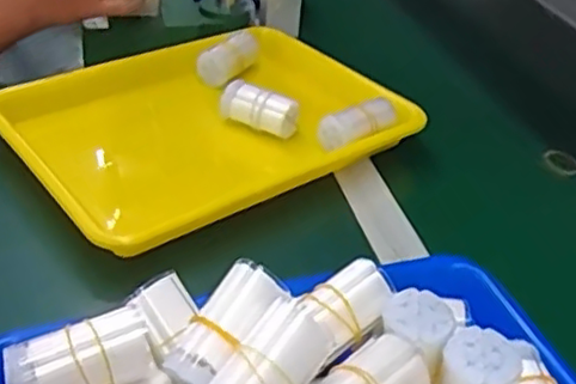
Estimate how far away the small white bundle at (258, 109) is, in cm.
67.5
